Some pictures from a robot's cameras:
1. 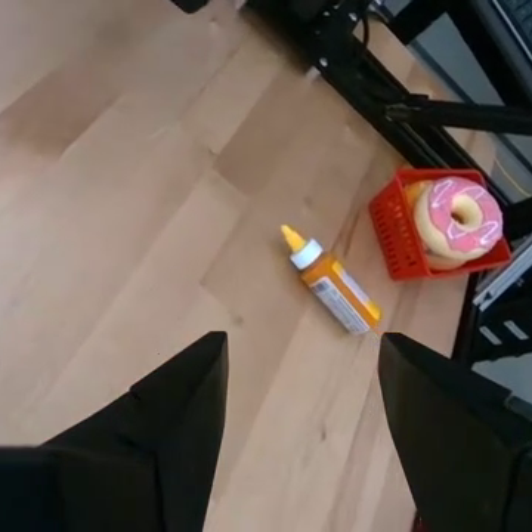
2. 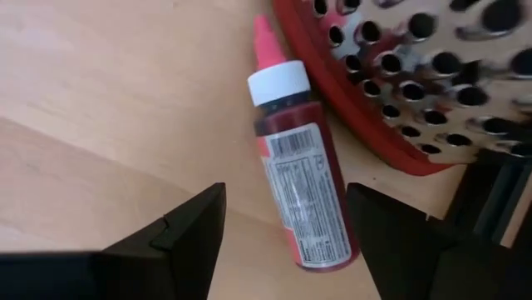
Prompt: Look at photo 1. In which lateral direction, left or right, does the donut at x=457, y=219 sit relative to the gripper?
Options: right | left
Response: right

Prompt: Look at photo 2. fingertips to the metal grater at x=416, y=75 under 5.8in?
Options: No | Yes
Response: Yes

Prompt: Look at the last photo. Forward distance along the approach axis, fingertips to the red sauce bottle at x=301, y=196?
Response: 0.3in

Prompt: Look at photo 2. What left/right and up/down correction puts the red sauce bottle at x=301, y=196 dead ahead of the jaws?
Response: 0.2in to the right; 0.2in down

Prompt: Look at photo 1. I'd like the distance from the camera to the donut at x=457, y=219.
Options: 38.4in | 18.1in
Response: 18.1in

